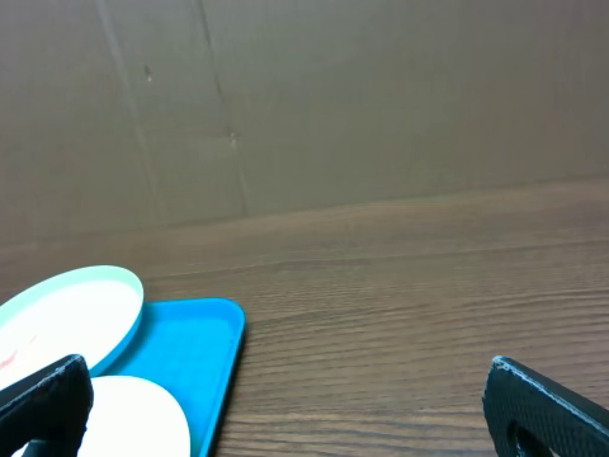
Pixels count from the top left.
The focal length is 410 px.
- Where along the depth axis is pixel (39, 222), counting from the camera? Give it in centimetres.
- 69.1 cm.
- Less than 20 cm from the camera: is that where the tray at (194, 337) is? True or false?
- False.
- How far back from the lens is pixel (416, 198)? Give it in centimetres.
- 61.8 cm.
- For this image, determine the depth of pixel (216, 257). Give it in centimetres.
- 55.0 cm.
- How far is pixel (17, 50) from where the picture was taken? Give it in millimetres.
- 569 mm.
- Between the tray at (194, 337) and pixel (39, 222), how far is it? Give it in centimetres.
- 47.1 cm.
